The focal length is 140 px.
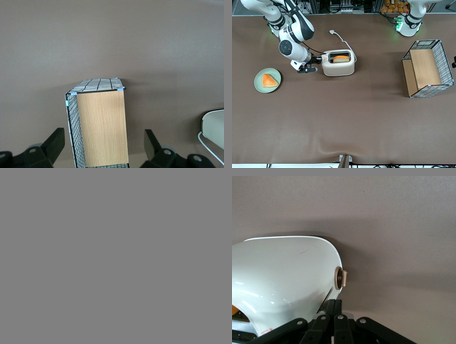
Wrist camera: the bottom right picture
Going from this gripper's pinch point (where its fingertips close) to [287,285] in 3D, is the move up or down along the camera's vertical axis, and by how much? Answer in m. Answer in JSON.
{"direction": "up", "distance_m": 0.025}

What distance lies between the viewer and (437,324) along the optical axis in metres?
0.27

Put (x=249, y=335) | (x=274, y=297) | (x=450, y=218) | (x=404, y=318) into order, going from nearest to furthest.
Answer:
(x=274, y=297)
(x=249, y=335)
(x=450, y=218)
(x=404, y=318)

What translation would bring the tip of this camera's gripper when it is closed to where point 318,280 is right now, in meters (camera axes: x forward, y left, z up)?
(0.022, 0.026, 0.027)

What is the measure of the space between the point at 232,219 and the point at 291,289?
0.855 feet

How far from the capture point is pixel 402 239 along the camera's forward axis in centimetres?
22.5

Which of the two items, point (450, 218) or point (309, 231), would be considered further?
point (309, 231)

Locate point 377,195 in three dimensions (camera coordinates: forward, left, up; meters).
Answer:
(0.209, -0.050, 0.101)

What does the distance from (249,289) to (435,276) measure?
0.896 feet

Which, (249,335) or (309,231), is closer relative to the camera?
(249,335)

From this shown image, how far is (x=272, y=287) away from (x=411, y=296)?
242mm

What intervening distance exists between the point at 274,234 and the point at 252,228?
55 mm

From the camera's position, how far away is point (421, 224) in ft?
0.69

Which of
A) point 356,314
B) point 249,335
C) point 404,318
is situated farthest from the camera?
point 356,314

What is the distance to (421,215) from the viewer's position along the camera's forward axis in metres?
0.21

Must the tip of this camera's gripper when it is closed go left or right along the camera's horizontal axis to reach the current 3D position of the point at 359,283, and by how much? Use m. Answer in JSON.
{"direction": "right", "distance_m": 0.038}

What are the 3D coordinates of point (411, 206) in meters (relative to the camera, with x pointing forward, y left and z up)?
(0.205, -0.101, 0.082)

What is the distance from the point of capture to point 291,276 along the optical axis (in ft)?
0.51

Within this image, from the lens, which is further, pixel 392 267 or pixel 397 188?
pixel 392 267

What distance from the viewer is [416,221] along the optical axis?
21.0cm

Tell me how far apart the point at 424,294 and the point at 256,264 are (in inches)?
10.97

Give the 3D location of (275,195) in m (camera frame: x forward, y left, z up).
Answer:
(0.245, 0.129, 0.120)

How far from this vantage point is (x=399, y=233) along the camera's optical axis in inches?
8.78

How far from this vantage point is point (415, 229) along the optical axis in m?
0.21

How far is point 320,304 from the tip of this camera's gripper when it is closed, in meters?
0.03

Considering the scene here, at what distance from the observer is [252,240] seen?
0.851 ft

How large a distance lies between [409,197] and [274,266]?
211mm
